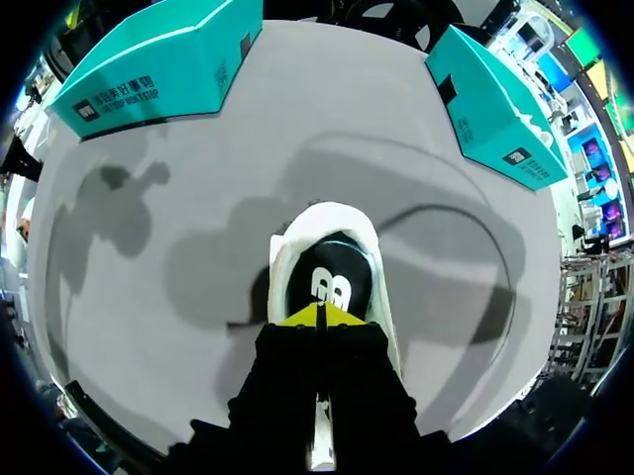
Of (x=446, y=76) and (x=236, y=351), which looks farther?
(x=446, y=76)

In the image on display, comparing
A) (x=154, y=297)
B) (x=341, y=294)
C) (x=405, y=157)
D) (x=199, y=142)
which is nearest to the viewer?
(x=341, y=294)

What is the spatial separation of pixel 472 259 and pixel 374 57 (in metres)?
0.42

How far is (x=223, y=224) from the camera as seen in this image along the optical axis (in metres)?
0.21

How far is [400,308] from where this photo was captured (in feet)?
0.74

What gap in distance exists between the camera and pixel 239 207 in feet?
0.71

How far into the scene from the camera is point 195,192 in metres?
0.21

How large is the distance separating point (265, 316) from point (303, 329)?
141mm

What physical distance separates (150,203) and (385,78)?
16.83 inches

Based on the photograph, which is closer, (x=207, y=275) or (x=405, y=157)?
(x=207, y=275)

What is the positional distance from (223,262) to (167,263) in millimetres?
72

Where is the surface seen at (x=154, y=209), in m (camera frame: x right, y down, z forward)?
(-0.205, -0.023, 0.196)

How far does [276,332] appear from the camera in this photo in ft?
0.25

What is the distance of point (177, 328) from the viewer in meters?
0.18

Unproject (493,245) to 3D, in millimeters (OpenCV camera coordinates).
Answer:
(301, 32, 275)

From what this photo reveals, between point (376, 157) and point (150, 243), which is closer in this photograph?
point (150, 243)

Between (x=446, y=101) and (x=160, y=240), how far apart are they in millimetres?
530

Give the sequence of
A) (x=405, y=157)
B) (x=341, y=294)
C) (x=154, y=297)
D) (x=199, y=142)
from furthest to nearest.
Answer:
(x=405, y=157)
(x=199, y=142)
(x=154, y=297)
(x=341, y=294)

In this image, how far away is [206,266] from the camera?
0.20m

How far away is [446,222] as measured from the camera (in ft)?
0.86

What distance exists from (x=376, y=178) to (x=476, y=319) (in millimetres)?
274

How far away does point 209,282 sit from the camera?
195 mm

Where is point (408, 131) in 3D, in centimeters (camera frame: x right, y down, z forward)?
(13.5, -15.0, 28.2)
